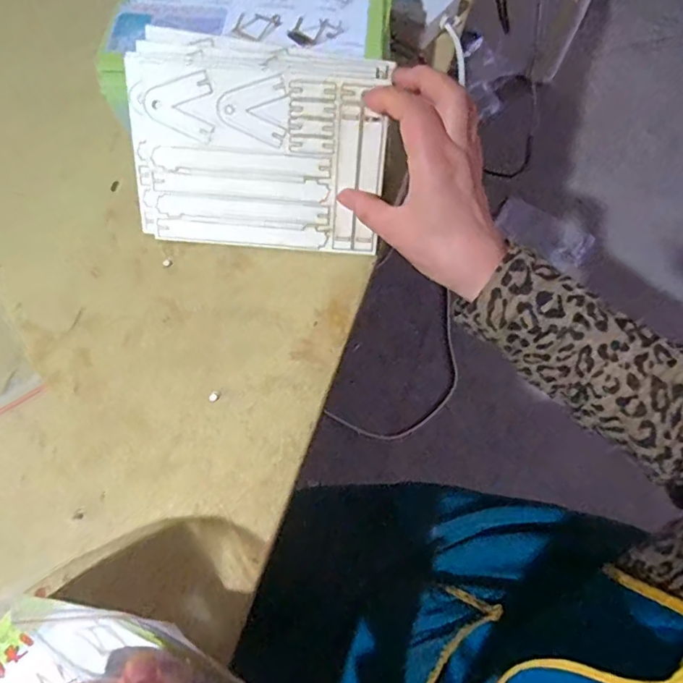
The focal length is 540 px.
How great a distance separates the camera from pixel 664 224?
51.68 inches

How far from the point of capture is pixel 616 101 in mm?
1461

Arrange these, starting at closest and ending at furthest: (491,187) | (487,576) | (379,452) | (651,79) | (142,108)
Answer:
(142,108), (487,576), (379,452), (491,187), (651,79)

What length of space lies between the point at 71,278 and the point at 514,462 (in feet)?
3.03

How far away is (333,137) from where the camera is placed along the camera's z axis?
401mm

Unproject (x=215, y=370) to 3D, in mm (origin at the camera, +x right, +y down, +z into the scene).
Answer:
(-92, 21, 399)

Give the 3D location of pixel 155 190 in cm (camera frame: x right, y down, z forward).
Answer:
(-14.6, -11.8, 42.6)

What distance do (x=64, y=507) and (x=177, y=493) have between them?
2.90 inches

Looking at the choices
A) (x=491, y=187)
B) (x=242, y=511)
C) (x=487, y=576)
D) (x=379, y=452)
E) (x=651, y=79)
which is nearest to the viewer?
(x=242, y=511)

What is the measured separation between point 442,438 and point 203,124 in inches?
34.32

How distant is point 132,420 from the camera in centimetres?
38.0

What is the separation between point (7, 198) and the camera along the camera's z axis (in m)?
0.45

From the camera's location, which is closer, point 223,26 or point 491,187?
point 223,26

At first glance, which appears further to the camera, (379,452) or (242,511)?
(379,452)

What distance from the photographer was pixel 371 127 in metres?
0.40

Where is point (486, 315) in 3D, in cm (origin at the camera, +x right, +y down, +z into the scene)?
(10.2, -1.8, 38.1)

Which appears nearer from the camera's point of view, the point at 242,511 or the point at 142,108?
the point at 242,511

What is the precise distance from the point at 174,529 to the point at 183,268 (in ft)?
0.65

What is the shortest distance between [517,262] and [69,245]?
34.7 cm

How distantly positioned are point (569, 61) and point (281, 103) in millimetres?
1333

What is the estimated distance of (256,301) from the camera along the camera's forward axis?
0.42 metres

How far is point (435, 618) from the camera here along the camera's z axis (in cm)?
42.4

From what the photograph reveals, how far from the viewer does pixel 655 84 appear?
1519 millimetres
